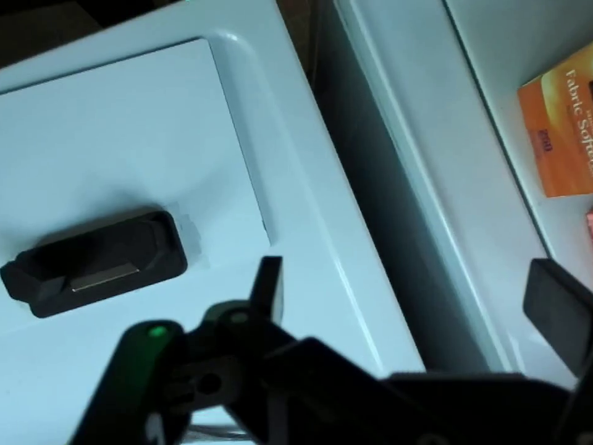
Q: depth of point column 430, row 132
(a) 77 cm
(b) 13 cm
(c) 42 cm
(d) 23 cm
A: c
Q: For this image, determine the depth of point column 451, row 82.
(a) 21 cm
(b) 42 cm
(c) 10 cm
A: b
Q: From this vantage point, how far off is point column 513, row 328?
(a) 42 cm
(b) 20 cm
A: a
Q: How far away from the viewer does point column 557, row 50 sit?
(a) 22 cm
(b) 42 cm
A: b
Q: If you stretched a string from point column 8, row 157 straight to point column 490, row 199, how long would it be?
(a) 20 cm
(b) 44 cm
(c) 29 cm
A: b
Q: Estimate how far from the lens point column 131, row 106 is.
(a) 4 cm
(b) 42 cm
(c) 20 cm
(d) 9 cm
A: b
